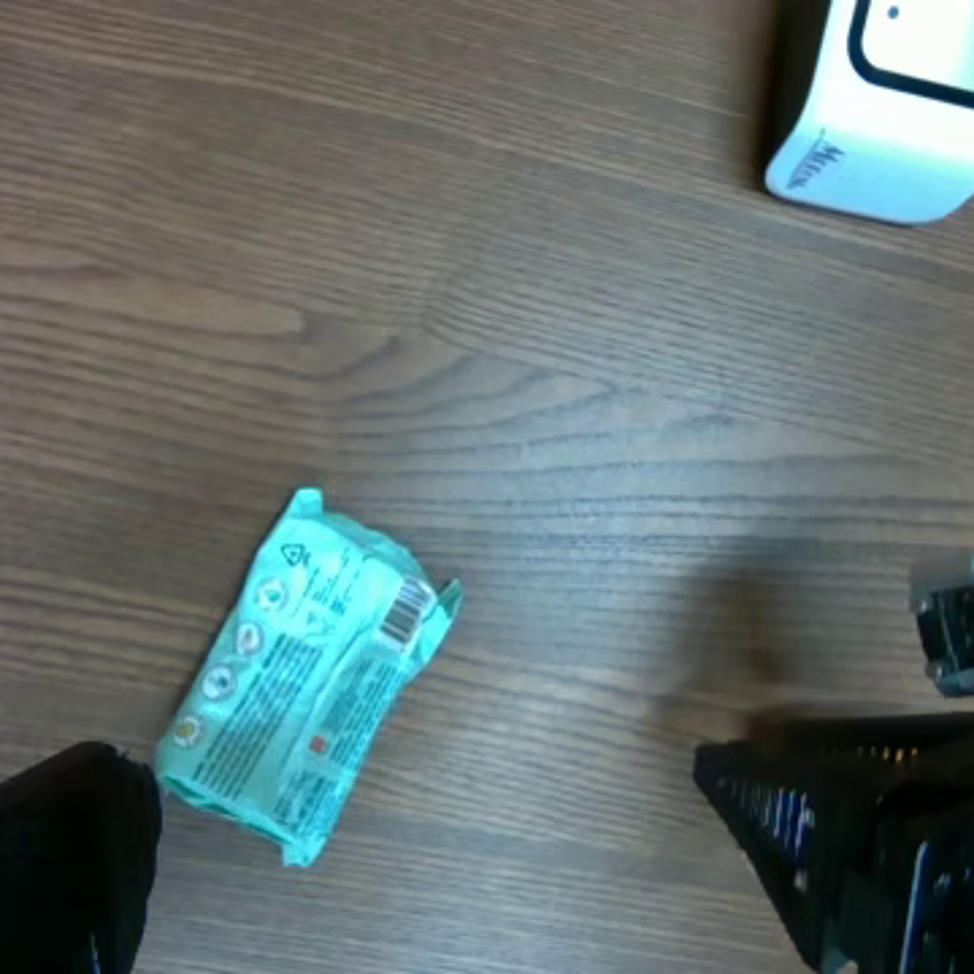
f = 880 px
Q: What is the lateral distance, with direction, from the gripper tips to the teal packet seen at (342, 618)?
A: left: 8.1 cm
Q: Checking: how far is the teal packet seen at (342, 618) from my camera right now?
A: around 33.3 cm
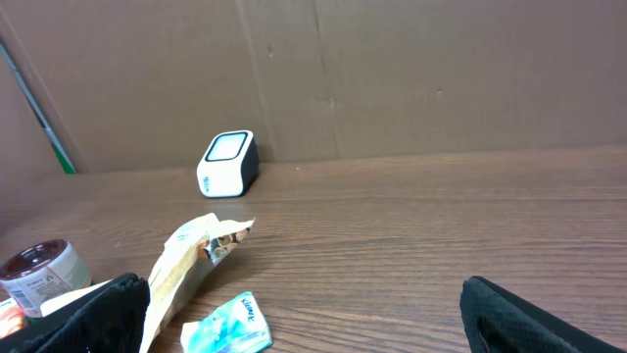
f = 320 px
Q: What is the lateral distance, with direction, from the gripper tips to the blue-green plastic tissue pack seen at (233, 329)?
A: left: 7.0 cm
Q: Checking: how far is the blue-green plastic tissue pack seen at (233, 329) from my camera right now?
A: around 28.3 cm
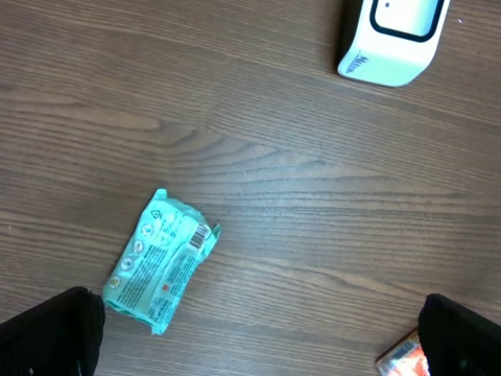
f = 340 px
Q: What is the lateral distance, with direction, from the gripper tips to the teal packet seen at (174, 238)?
A: left: 8.1 cm
Q: Checking: how far is the teal packet seen at (174, 238) from my camera right now?
A: around 33.3 cm
